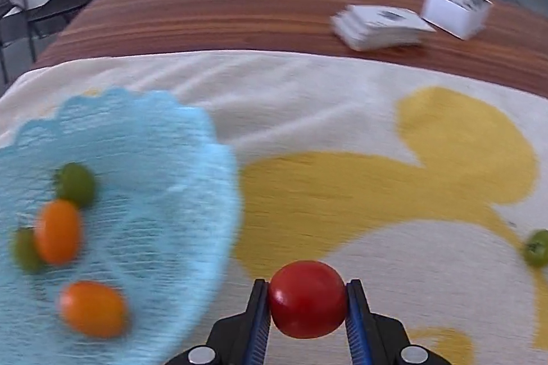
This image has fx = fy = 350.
Q1. Which horizontal direction in the camera image points from the red tomato @ (307,293) toward the green fruit @ (76,182): left or right?
A1. left

Q2. Towing the red tomato @ (307,293) and the green fruit @ (76,182) away from the lens together, is the red tomato @ (307,293) the trailing one?
A2. yes

Q3. Tap the red tomato @ (307,293) on its side farthest from the green tomato @ (26,256). Does it scoot left or right as the camera sees it?
A3. left

Q4. If the camera focused exactly on the red tomato @ (307,293), would the green fruit @ (76,182) be blurred because it lies in front of the focus or behind the focus?
A4. behind the focus

